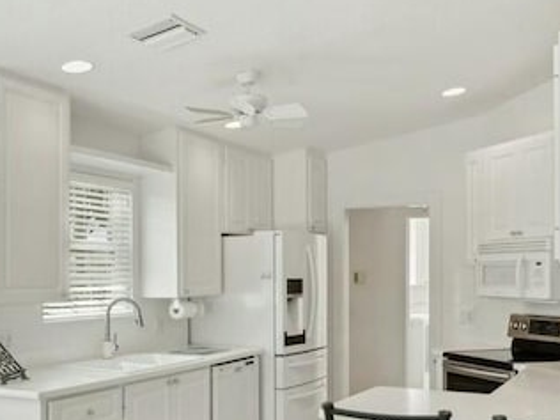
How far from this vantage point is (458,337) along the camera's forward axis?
562 cm

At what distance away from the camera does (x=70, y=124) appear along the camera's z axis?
4020 millimetres

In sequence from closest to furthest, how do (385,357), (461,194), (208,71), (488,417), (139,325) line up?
1. (488,417)
2. (208,71)
3. (139,325)
4. (461,194)
5. (385,357)

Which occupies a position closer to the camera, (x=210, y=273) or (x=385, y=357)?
(x=210, y=273)

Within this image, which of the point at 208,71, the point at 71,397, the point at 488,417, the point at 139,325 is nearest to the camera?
the point at 488,417

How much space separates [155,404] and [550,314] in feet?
9.15

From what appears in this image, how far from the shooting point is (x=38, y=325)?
13.1 feet

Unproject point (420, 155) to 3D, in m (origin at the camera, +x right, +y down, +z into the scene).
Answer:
(1.17, -0.45, 5.99)

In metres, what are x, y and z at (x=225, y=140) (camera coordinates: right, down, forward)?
(-0.42, -0.53, 5.41)

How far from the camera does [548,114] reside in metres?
4.97

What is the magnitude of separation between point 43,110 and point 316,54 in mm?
1494

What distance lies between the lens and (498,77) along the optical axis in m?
4.71

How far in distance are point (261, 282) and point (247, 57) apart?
1.94m

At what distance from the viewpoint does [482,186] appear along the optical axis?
498 cm

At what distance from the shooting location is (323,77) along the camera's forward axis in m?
4.27

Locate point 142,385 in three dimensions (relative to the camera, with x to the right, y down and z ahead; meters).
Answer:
(-0.78, 0.99, 3.84)

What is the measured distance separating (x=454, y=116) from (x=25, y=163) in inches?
135

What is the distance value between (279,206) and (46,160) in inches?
104

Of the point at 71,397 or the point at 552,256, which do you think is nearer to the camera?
the point at 71,397

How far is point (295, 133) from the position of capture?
5.53 meters

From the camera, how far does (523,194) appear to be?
4600 mm

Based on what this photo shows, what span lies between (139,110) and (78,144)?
442mm

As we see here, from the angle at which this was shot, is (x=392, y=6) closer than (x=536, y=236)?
Yes
